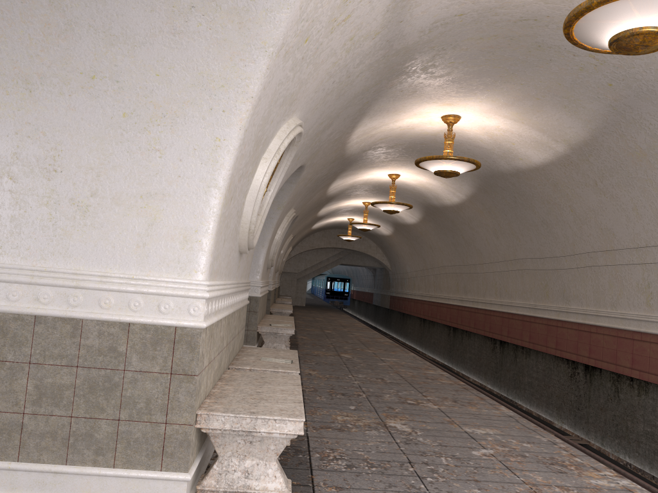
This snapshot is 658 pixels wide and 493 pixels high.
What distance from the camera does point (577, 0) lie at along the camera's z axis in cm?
514

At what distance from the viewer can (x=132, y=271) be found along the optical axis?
3.13m

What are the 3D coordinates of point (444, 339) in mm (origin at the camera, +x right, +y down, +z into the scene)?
(3793, 3053, 18737)

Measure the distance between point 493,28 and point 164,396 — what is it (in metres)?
4.72

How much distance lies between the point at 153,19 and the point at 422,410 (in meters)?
4.81

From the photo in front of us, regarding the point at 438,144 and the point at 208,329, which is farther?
the point at 438,144

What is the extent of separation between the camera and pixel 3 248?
3.09 meters

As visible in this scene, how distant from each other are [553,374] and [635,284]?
324cm

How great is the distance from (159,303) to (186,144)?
89cm

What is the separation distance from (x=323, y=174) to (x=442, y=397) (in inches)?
194

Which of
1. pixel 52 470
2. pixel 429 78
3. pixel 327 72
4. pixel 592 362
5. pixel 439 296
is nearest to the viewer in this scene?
pixel 52 470

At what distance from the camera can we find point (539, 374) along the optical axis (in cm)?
1161

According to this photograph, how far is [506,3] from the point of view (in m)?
5.18

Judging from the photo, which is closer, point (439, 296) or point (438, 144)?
point (438, 144)

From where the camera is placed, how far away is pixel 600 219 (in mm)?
8879

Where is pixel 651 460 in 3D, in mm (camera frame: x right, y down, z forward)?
(4488, 2985, 7937)

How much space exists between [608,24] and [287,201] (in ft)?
18.6

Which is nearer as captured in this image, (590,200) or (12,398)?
(12,398)

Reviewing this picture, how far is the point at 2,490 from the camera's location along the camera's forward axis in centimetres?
301

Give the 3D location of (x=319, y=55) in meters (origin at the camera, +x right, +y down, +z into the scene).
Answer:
(-0.06, -1.32, 3.94)

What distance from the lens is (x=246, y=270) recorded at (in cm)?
585

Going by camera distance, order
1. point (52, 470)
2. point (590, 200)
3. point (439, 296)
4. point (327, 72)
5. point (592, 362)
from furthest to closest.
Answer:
point (439, 296) > point (592, 362) > point (590, 200) > point (327, 72) > point (52, 470)

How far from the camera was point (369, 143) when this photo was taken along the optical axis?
986cm
